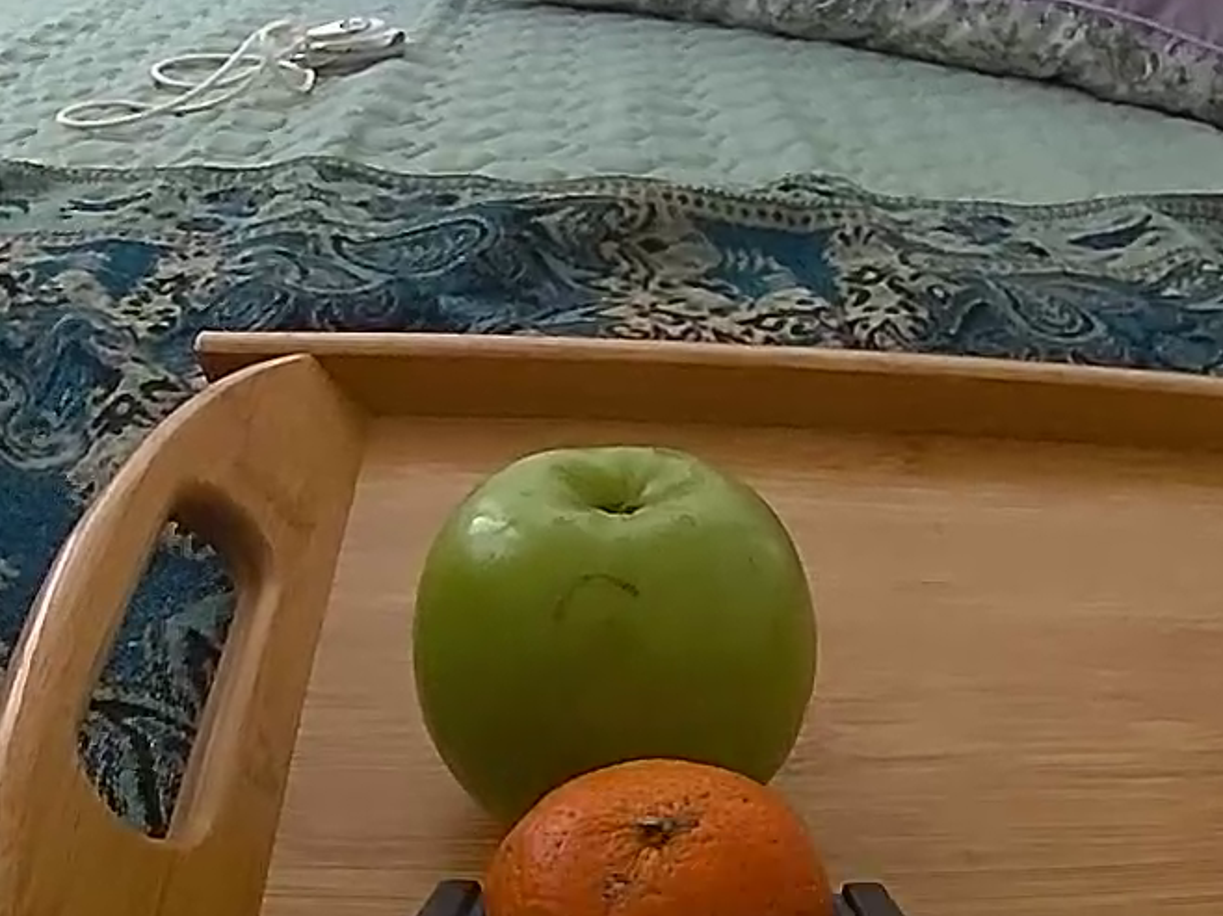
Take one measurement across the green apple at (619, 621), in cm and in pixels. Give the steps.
Actual size ~ 5.4 cm
Edges: (412, 653), (809, 592)
Apparent size = sqrt((809 - 412)**2 + (653 - 592)**2) = 402 px
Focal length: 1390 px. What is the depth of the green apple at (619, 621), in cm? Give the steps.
Depth = focal length * actual size / apparent size = 1390 * 5.4 / 402 = 18.7 cm
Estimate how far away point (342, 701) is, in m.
0.227
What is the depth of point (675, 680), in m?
0.178
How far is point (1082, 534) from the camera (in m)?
0.294
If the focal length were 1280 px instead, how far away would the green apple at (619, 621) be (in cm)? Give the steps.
Depth = focal length * actual size / apparent size = 1280 * 5.4 / 402 = 17.2 cm
